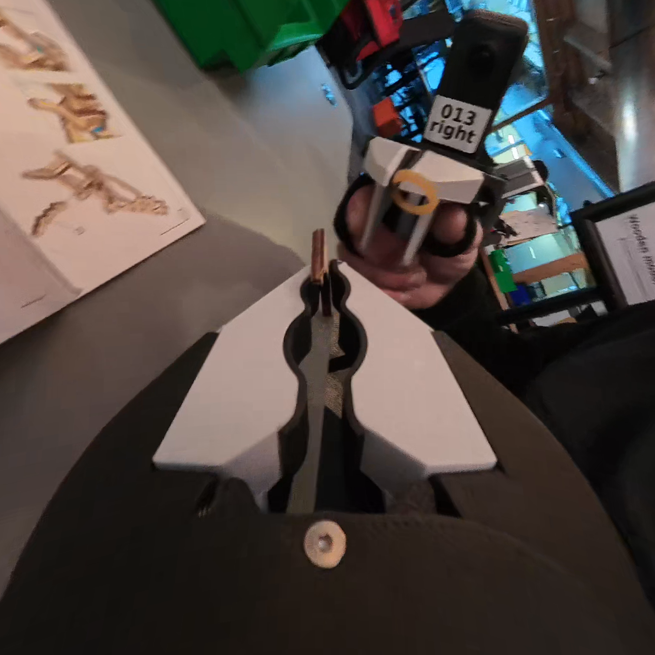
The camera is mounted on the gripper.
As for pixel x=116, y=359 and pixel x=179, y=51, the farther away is pixel x=179, y=51.
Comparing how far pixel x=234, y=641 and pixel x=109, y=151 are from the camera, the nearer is pixel x=234, y=641.
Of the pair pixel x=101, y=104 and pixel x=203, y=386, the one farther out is pixel x=101, y=104.
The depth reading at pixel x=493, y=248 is 99.4 inches.
